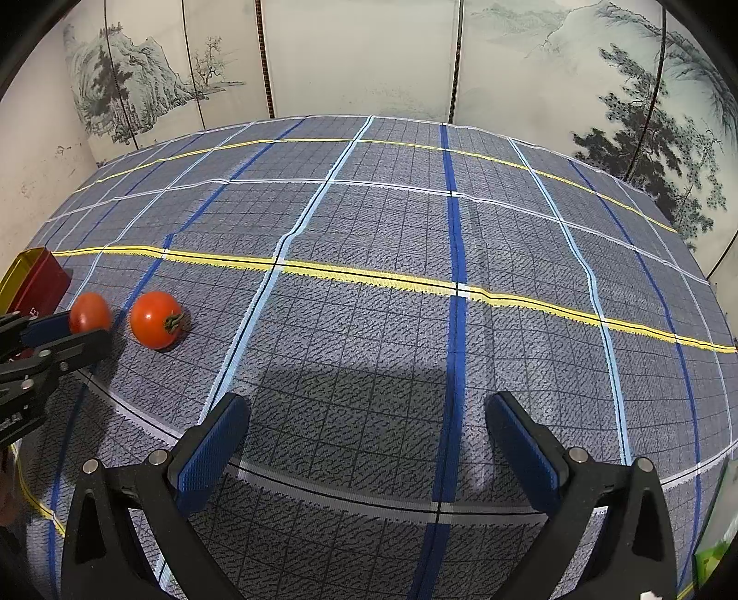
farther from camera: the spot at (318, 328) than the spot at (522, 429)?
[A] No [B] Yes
B

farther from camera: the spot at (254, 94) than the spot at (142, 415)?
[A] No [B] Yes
B

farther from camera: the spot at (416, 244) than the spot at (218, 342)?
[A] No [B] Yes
B

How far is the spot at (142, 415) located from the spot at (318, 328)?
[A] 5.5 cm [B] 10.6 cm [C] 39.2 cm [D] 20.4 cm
B

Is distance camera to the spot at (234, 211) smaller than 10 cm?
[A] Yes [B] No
B

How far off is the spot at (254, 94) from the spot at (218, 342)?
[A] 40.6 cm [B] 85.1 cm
B

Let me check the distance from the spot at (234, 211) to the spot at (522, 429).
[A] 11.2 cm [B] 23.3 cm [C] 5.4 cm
B

